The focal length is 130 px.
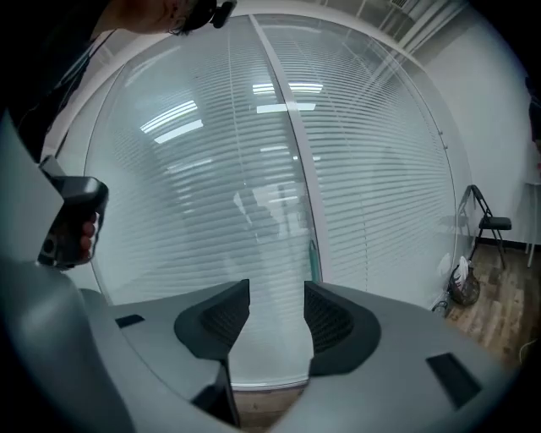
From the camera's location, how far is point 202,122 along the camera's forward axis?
11.56 inches

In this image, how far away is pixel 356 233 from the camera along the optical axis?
321 millimetres

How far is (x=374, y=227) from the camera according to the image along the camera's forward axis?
0.324 m

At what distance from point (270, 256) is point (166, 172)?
384 millimetres

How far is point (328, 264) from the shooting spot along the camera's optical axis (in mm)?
320

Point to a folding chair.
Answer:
(486, 224)

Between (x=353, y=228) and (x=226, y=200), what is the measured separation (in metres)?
0.352

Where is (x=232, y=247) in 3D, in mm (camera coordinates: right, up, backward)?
(-106, -79, -319)

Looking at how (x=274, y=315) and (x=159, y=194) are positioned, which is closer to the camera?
(x=159, y=194)

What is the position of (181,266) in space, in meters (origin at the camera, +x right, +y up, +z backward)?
(-0.268, -0.146, -0.314)

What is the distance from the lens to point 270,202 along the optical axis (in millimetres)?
317

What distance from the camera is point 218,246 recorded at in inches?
12.49

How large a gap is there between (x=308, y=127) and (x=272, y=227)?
29.2cm

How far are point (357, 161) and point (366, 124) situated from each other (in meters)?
0.159

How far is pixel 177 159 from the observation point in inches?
11.63

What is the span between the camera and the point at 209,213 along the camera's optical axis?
1.018ft
